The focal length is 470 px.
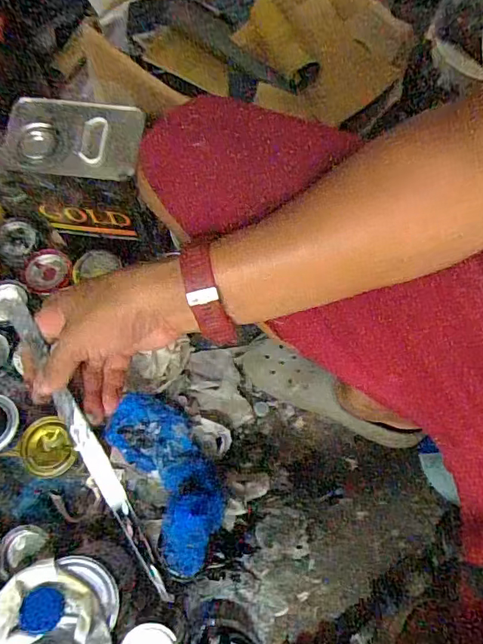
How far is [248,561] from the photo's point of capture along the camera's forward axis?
0.663 meters

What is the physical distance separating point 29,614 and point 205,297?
0.444m

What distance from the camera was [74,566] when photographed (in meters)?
0.539

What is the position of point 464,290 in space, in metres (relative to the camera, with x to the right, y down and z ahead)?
(0.178, -0.025, 0.372)

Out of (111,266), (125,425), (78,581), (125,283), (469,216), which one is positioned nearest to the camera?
(469,216)

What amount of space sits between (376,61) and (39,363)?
72.4cm

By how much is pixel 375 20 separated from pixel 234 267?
65.0cm

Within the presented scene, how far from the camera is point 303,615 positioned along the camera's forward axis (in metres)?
0.636

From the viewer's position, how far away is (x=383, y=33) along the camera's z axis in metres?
0.752

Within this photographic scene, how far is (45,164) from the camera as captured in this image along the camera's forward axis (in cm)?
56.8

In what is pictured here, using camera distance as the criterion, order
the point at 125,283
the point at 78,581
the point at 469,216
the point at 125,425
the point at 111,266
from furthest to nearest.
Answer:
the point at 111,266 → the point at 125,425 → the point at 78,581 → the point at 125,283 → the point at 469,216

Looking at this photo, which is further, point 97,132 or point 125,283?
point 97,132

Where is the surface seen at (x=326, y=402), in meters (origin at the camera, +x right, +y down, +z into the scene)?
(0.122, 0.115, 0.663)

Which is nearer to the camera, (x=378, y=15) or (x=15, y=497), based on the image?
(x=15, y=497)

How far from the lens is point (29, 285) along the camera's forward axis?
71.7cm

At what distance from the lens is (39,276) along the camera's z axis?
71.9 cm

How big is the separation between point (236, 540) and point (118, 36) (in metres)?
0.824

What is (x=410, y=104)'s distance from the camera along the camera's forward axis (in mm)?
684

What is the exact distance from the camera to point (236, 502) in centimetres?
64.0

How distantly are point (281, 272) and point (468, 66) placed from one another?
55.5 cm

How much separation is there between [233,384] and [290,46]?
1.794 feet

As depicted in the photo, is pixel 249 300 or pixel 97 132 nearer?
pixel 249 300

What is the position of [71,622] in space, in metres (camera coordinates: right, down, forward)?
(-0.188, 0.332, 0.509)
